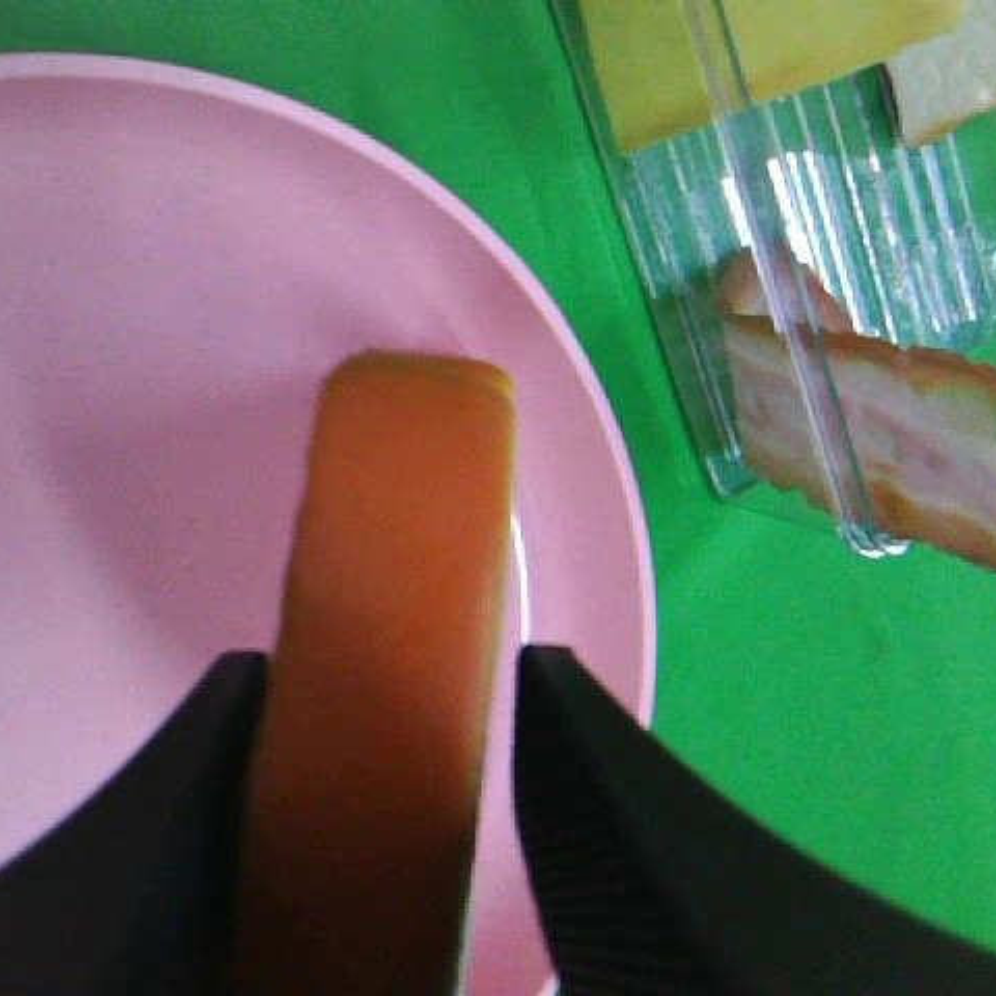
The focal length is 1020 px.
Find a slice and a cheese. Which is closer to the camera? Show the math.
Slice: at (357, 845), depth ≈ 9.4 cm
Cheese: at (795, 42), depth ≈ 18.6 cm
Compare the depths: 9.4 < 18.6
Closer: slice
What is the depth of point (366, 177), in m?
0.18
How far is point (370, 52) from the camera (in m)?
0.21
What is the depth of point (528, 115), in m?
0.23
